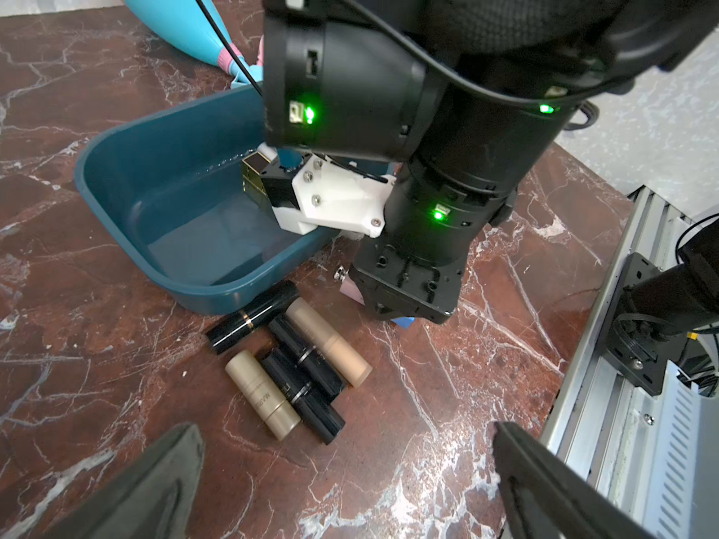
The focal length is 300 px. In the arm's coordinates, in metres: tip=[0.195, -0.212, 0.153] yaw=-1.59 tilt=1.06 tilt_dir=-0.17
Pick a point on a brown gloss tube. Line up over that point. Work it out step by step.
Brown gloss tube: pixel (321, 333)
Where the gripper would land: (292, 459)
Offset right in the image ≈ 0.014 m
Offset up in the image ≈ 0.083 m
Image right, in the arm's axes = (cos(yaw), sin(yaw)) = (cos(-1.59), sin(-1.59)) = (-0.019, -1.000)
Image up, in the arm's axes = (-sin(yaw), cos(yaw)) = (1.000, -0.019)
Move = offset right · image right + offset up · image up = 0.014 · (-0.019, -1.000) + 0.083 · (1.000, -0.019) = (0.083, -0.016) m
New position = tip + move = (0.195, -0.212) + (0.083, -0.016) = (0.278, -0.228) m
Distance to move = √(0.083² + (-0.016)²) = 0.085 m
Lined up already (within 0.02 m)? 0.085 ≥ 0.02, so no
